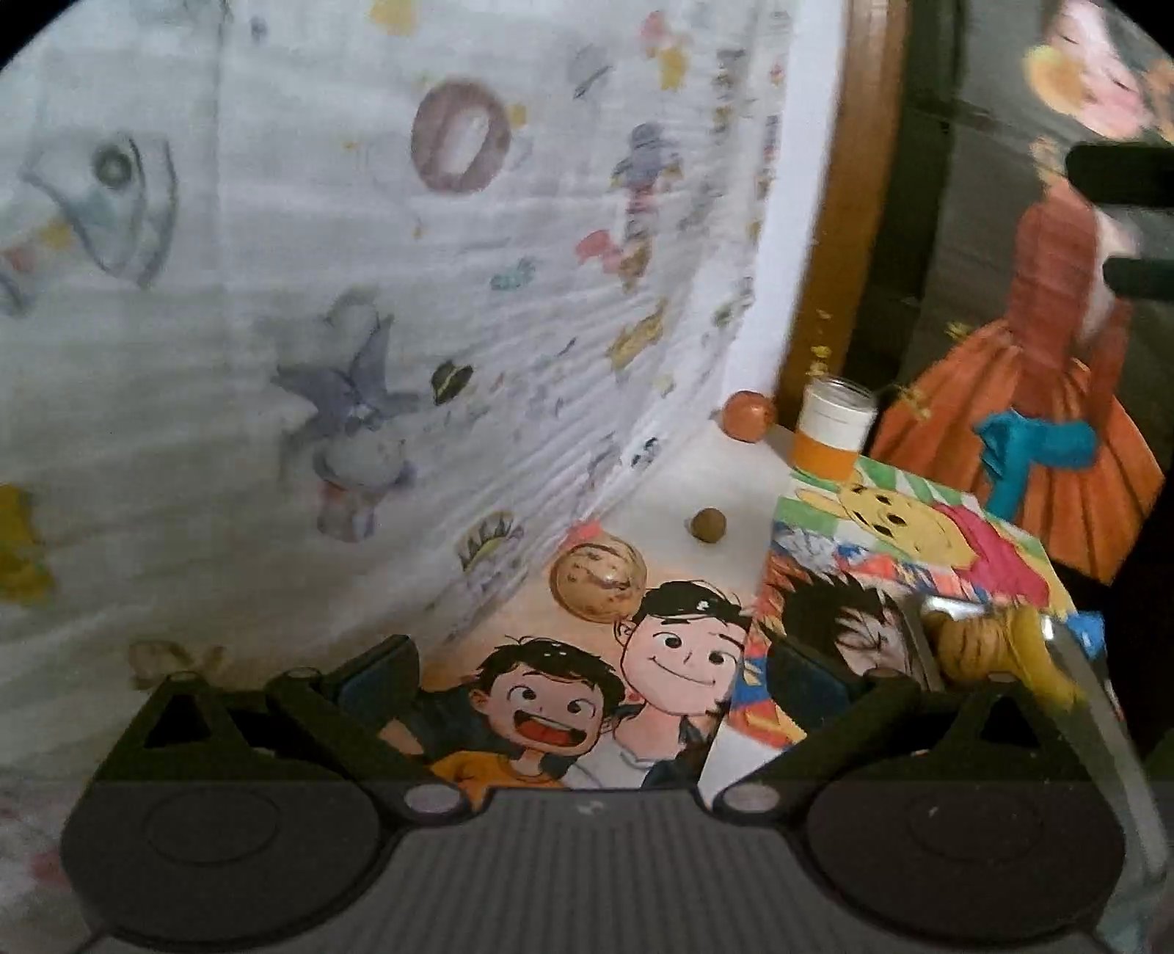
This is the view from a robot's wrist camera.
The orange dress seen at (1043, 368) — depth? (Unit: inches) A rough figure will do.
I'd estimate 25 inches.
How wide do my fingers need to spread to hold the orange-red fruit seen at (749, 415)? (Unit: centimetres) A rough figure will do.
The orange-red fruit seen at (749, 415): about 6 centimetres.
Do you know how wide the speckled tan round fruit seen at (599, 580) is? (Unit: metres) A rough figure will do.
I'd estimate 0.05 metres.
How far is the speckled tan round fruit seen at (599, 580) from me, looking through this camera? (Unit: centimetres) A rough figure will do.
29 centimetres, roughly.
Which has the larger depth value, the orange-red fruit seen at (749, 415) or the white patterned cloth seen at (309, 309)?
It's the orange-red fruit.
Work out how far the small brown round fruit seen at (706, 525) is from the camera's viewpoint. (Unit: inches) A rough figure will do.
About 16 inches.
